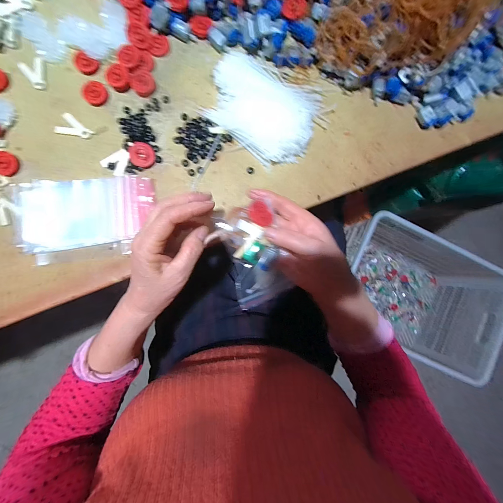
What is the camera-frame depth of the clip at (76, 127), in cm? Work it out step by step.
Edges: (61, 115), (94, 134)
True size across the line of sight ≈ 5.3 cm
Size in the image = √((94 - 61)² + (134 - 115)²) = 38 px
Focal length ≈ 220 px
Depth = focal length · true size / size in the image = 220 · 5.3 / 38 = 30.7 cm
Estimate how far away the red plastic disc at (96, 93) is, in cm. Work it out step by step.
Edges: (81, 93), (108, 93)
True size across the line of sight ≈ 3.9 cm
Size in the image = 108 - 81 = 27 px
Depth = focal length · true size / size in the image = 220 · 3.9 / 27 = 31.8 cm
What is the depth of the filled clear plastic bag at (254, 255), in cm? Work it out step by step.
Edges: (231, 211), (272, 300)
True size across the line of sight ≈ 11.0 cm
Size in the image = √((272 - 231)² + (300 - 211)²) = 98 px
Depth = focal length · true size / size in the image = 220 · 11.0 / 98 = 24.7 cm
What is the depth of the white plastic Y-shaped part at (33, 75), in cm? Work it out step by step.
Edges: (36, 56), (36, 89)
True size across the line of sight ≈ 4.7 cm
Size in the image = 89 - 56 = 33 px
Depth = focal length · true size / size in the image = 220 · 4.7 / 33 = 31.3 cm
